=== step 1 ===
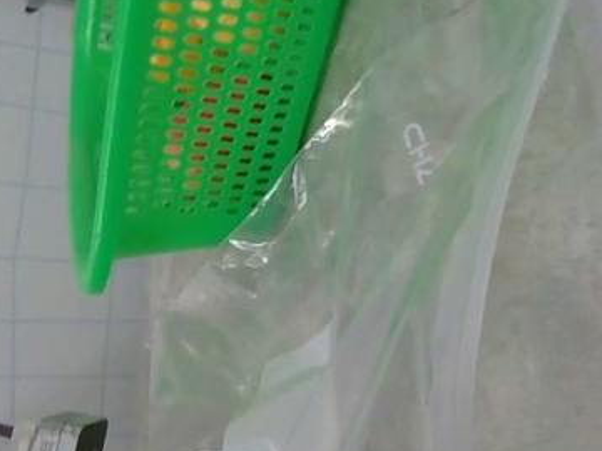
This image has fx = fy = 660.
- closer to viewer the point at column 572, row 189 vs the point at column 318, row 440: The point at column 572, row 189.
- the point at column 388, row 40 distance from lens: 277mm.
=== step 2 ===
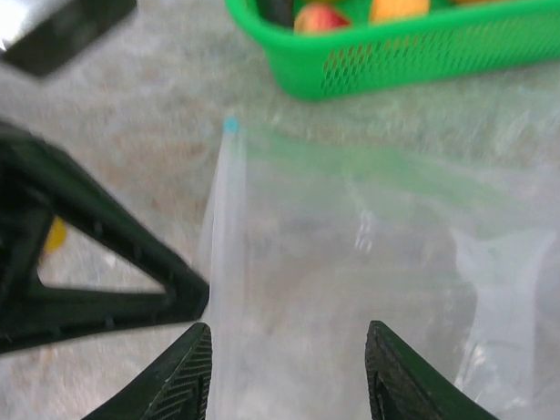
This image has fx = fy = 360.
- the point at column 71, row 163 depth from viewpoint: 121mm.
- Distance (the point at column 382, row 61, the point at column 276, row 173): 126mm.
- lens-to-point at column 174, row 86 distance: 357mm.
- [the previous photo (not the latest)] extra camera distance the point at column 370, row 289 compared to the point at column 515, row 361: 84mm.
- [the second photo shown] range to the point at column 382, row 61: 289mm.
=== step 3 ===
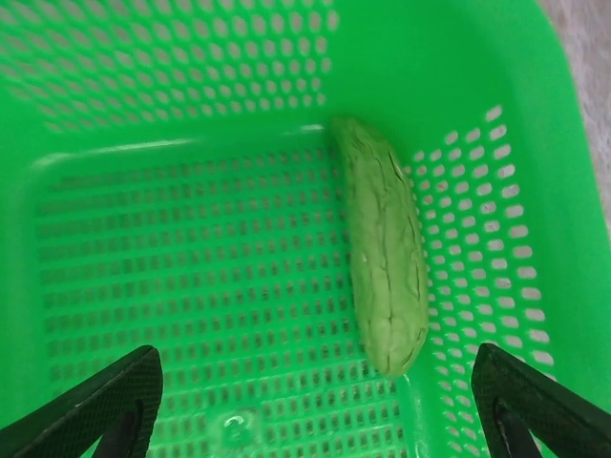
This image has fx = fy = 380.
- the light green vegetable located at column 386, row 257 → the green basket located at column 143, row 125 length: 133mm.
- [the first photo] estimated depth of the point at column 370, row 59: 292mm.
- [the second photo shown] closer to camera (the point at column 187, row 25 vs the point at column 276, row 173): The point at column 276, row 173.
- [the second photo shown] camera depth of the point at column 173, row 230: 289mm.
